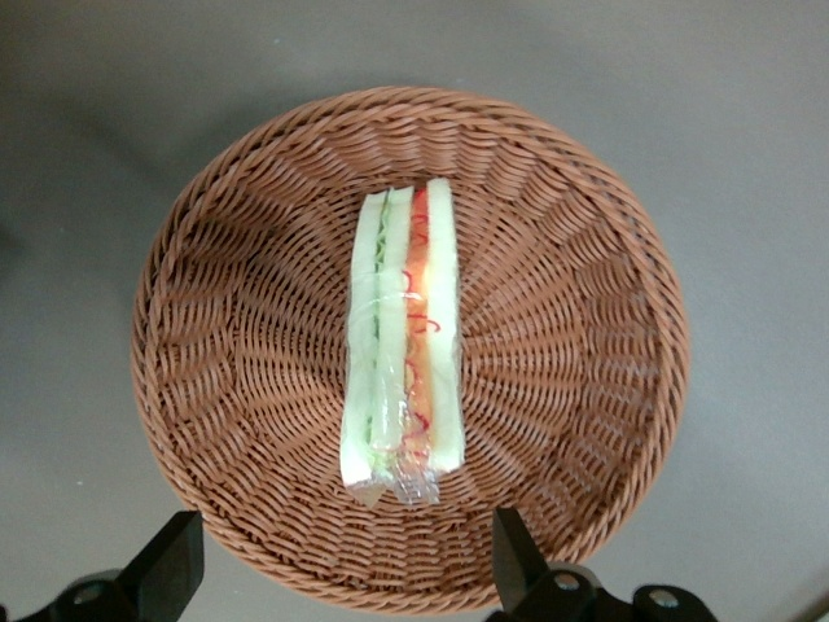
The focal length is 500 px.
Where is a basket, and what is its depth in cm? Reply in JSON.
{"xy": [233, 285], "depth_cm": 29.4}
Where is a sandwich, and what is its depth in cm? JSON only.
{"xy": [404, 338], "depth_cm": 21.2}
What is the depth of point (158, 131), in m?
0.29
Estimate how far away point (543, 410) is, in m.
0.31
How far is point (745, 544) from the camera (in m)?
0.35
